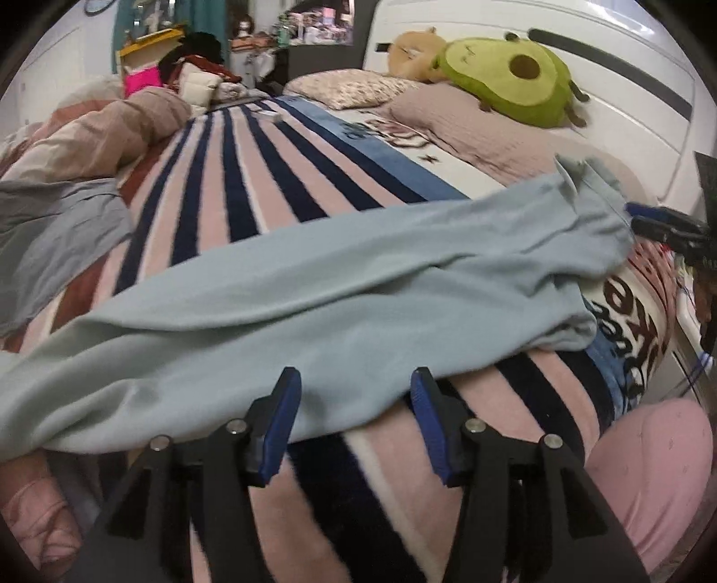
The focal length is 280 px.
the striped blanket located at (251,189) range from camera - 33.0 centimetres
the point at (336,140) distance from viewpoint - 47.4 centimetres
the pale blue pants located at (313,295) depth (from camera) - 19.0 centimetres
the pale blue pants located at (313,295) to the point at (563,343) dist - 20.0 centimetres
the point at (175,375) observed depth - 14.7 centimetres
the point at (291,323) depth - 17.3 centimetres
